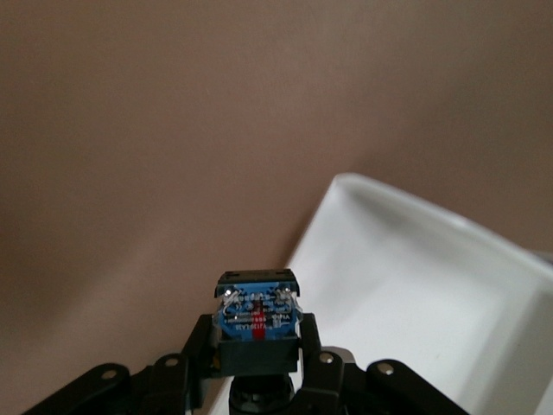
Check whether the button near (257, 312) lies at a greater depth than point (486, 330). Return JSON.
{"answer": false}
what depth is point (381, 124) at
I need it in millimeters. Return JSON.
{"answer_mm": 323}
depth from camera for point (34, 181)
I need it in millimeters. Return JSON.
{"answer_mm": 300}
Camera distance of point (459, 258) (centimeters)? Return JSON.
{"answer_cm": 32.4}
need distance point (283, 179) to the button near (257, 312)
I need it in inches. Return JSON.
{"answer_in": 7.6}
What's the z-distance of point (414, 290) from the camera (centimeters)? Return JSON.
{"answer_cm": 32.6}
